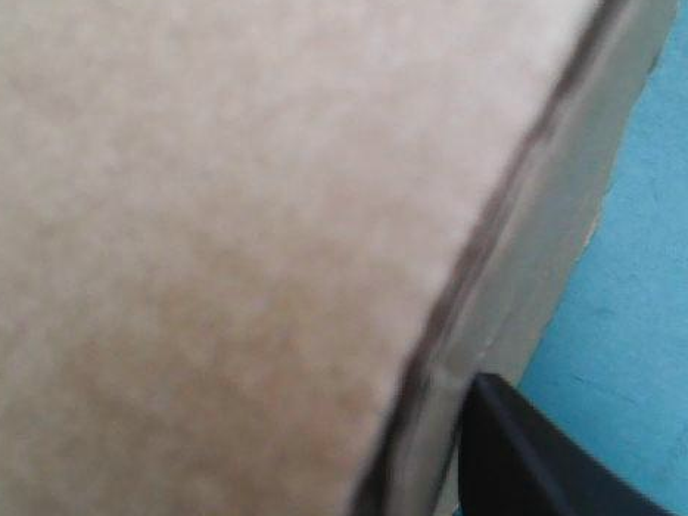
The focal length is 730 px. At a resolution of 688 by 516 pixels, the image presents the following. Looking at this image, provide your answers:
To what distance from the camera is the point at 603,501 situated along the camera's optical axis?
0.273ft

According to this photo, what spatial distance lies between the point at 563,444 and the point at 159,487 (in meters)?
0.054

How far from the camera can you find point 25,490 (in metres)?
0.067

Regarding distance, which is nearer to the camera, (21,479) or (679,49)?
(21,479)

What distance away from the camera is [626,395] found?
215 mm

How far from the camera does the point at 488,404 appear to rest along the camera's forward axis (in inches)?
4.20

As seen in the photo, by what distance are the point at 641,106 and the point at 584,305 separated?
0.063m

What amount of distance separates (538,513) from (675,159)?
6.52 inches

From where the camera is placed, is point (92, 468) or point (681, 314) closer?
point (92, 468)

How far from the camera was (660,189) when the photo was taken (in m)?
0.222

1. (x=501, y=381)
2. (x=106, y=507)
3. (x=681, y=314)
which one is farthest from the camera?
(x=681, y=314)

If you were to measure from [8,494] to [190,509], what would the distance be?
17 mm

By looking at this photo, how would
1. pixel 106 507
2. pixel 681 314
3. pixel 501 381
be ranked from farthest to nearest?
pixel 681 314, pixel 501 381, pixel 106 507

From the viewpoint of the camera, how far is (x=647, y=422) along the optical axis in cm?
21.3

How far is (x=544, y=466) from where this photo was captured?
91 mm

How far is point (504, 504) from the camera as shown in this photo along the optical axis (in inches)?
3.89

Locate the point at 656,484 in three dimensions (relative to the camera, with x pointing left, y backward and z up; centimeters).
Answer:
(-8.6, -21.0, -6.3)

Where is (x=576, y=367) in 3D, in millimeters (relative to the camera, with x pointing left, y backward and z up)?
(-68, -220, -32)

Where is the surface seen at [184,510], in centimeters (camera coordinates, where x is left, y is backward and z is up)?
(1.4, -6.6, -2.3)

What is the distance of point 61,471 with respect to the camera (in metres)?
0.068

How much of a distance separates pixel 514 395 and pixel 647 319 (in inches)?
4.84
